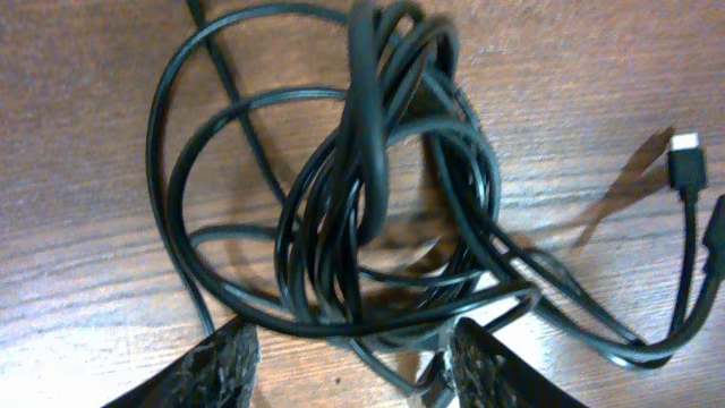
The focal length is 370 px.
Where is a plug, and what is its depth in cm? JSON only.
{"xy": [685, 156], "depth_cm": 14.5}
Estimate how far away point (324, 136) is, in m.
0.128
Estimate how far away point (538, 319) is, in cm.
15.5
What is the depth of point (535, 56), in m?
0.134
